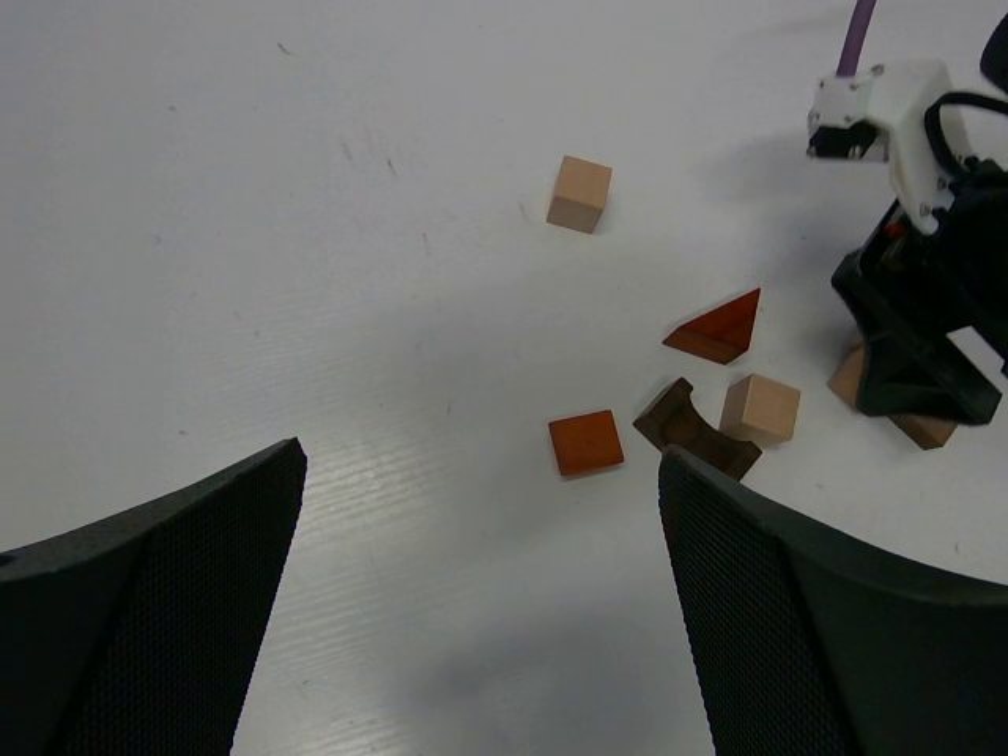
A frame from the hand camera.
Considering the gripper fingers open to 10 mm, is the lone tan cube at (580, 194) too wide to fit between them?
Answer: yes
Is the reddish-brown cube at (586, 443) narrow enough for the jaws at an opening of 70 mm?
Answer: yes
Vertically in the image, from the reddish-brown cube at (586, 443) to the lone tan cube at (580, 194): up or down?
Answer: up
